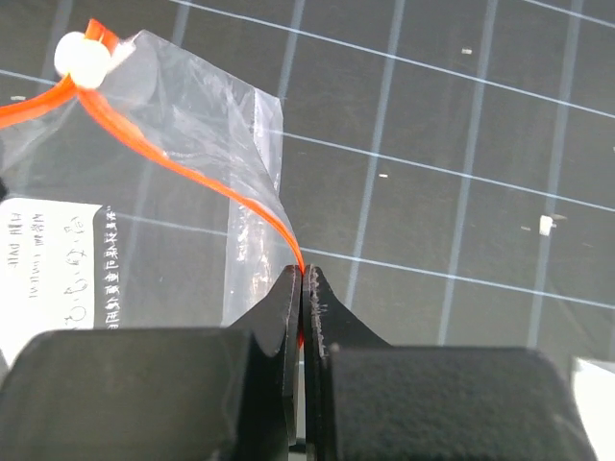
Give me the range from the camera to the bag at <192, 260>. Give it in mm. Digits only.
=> 355
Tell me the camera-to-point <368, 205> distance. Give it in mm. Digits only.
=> 382
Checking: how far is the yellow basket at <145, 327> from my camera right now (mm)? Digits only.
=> not in this picture
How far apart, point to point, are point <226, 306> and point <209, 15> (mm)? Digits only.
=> 285
